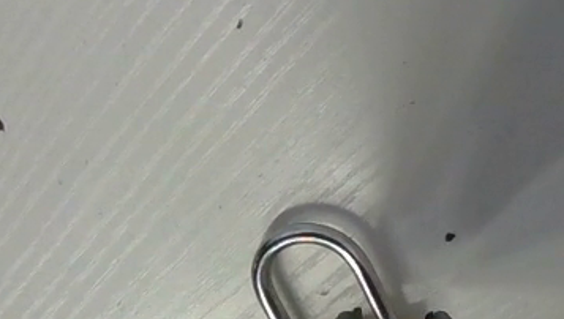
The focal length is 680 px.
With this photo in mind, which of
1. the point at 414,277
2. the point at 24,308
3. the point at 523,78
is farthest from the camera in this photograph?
the point at 24,308

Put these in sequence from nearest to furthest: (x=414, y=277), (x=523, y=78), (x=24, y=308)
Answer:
(x=523, y=78), (x=414, y=277), (x=24, y=308)

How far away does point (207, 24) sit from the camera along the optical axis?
0.15 m

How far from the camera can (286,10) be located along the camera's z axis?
14.6cm

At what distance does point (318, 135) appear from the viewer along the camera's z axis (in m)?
0.15

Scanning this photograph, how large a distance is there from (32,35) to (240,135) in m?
0.05

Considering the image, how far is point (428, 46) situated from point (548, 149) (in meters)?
0.03

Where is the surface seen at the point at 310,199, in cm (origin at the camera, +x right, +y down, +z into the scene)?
(0.7, 0.9, 16.0)

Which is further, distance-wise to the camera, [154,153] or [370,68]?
[154,153]

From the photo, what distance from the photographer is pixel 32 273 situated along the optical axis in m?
0.19

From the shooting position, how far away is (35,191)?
7.03 inches

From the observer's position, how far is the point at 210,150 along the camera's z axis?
0.16m

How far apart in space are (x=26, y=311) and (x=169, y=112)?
0.247 feet

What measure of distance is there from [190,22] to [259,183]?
3.8 cm

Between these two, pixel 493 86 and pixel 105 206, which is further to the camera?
pixel 105 206

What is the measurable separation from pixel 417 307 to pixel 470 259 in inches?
0.73

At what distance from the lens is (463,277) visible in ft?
0.51

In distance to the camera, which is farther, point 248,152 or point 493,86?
point 248,152

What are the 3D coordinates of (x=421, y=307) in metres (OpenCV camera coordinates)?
(0.034, 0.036, 0.161)

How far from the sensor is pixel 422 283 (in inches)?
6.25

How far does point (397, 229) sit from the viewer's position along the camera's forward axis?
156 millimetres

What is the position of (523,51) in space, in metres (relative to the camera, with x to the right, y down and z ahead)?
(0.049, -0.022, 0.135)
